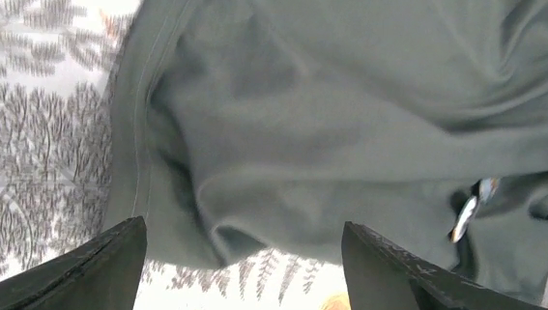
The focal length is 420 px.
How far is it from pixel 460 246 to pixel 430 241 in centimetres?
6.2

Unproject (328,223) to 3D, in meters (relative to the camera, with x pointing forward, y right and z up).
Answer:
(0.251, 0.032, -0.042)

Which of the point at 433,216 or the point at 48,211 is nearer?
the point at 48,211

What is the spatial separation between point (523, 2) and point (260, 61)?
27.6 centimetres

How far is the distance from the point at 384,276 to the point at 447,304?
0.095 feet

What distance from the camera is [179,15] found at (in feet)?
0.673

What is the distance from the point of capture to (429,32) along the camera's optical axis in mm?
318

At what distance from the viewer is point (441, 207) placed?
339 mm

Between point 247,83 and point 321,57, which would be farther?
point 321,57

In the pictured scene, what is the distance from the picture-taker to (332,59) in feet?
0.830

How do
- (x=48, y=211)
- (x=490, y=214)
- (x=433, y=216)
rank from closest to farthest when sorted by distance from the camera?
1. (x=48, y=211)
2. (x=433, y=216)
3. (x=490, y=214)

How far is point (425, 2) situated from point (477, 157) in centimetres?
13.8

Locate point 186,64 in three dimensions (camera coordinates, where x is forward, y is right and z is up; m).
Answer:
(0.208, -0.044, 0.045)

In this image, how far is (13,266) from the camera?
0.560 feet

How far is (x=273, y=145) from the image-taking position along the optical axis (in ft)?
0.743

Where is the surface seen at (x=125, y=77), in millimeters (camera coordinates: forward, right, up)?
(192, -70, 36)

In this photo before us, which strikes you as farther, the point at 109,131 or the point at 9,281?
the point at 109,131

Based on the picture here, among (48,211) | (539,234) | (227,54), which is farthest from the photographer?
(539,234)

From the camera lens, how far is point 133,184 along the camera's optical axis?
19.8cm

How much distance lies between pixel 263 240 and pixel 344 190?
0.206ft

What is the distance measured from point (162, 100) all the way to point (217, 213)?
0.063m

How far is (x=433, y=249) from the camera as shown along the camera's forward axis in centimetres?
32.9

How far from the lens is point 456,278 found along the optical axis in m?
0.091
